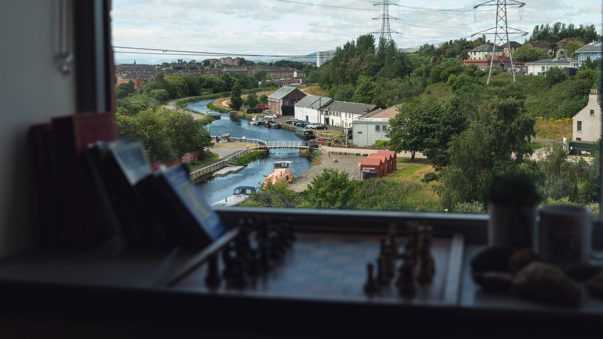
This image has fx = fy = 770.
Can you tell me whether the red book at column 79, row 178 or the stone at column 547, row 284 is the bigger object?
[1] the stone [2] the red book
2
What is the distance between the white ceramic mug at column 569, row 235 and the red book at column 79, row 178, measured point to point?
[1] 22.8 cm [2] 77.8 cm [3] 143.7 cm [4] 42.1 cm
2
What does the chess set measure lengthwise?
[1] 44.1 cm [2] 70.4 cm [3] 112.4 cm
1
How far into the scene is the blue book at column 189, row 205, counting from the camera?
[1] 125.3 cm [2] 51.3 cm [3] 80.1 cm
1
